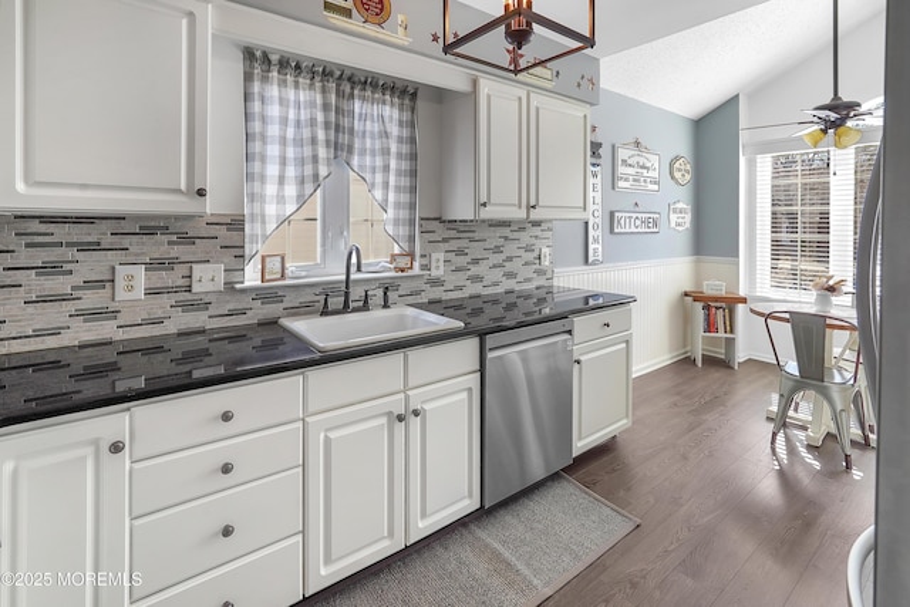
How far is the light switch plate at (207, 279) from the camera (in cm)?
188.7
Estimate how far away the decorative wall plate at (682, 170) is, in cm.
470.3
